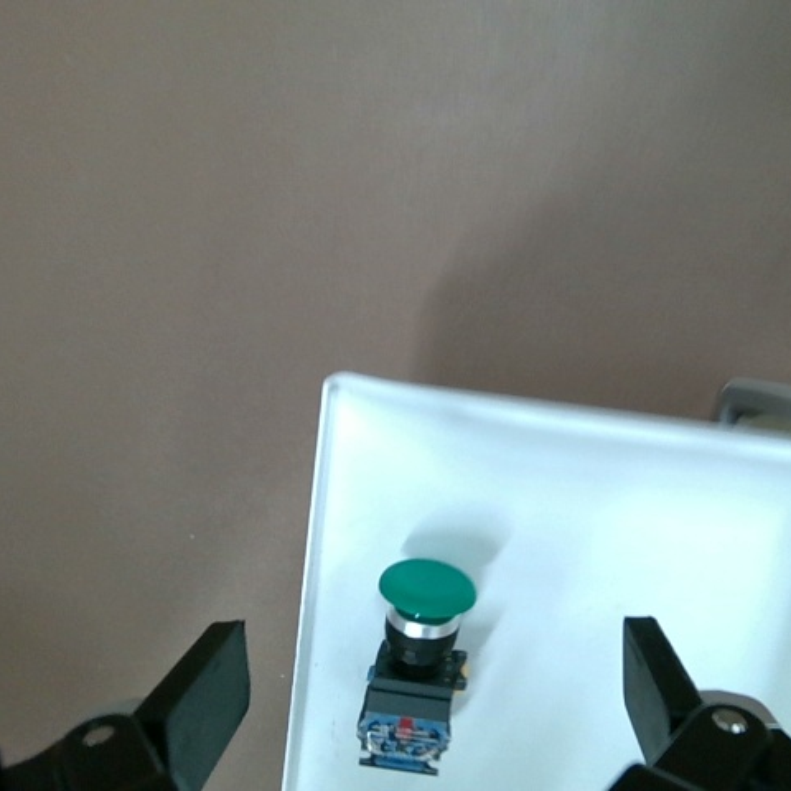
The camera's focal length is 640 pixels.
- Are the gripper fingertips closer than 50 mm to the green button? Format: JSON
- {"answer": false}
